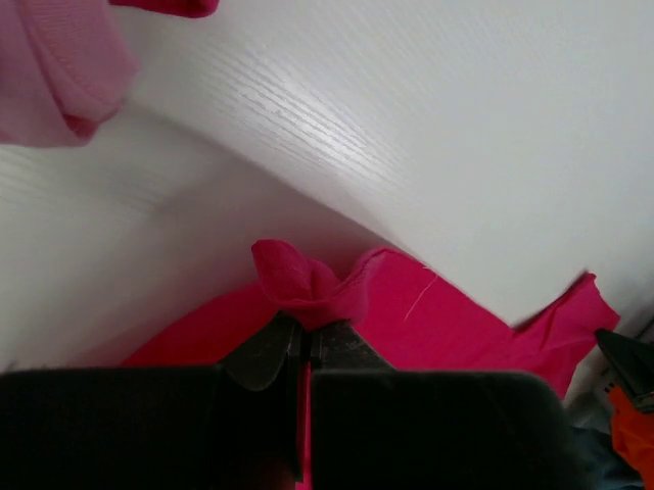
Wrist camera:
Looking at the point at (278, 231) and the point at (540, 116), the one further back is the point at (540, 116).
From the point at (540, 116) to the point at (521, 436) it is 0.277 m.
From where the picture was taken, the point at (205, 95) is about 0.163 m away.
